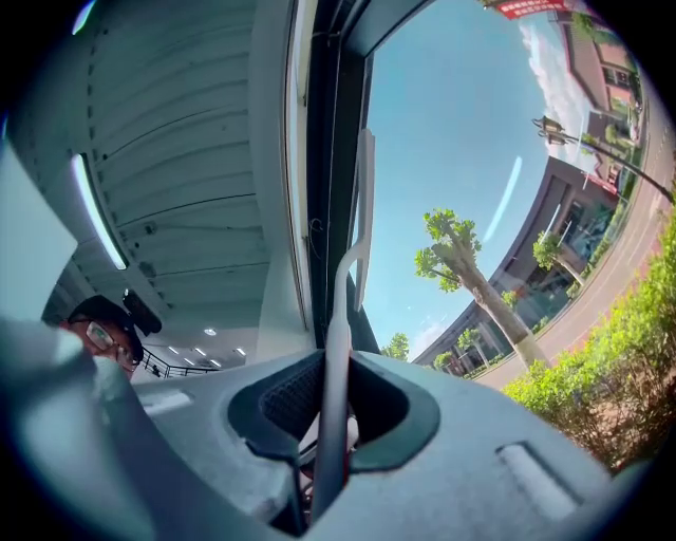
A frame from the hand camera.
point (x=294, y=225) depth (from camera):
319 millimeters
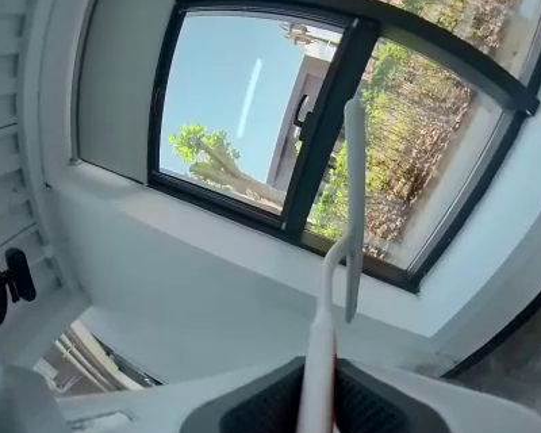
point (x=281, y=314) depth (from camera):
676 millimeters
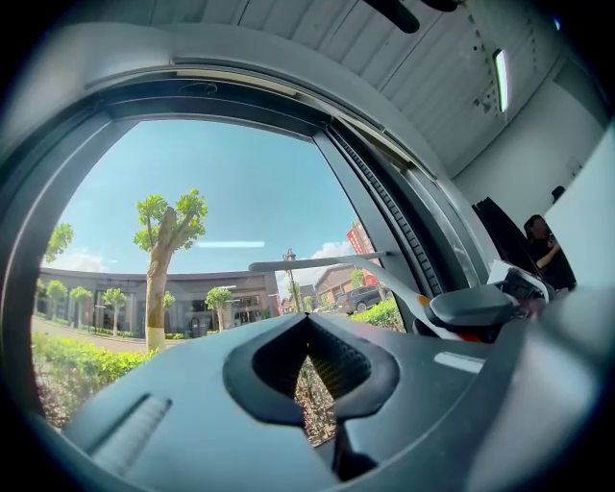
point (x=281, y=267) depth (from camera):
155 millimeters
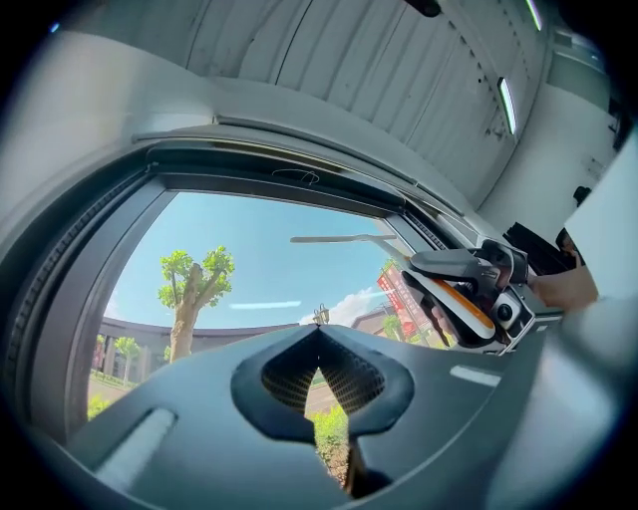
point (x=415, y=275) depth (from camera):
144 millimeters
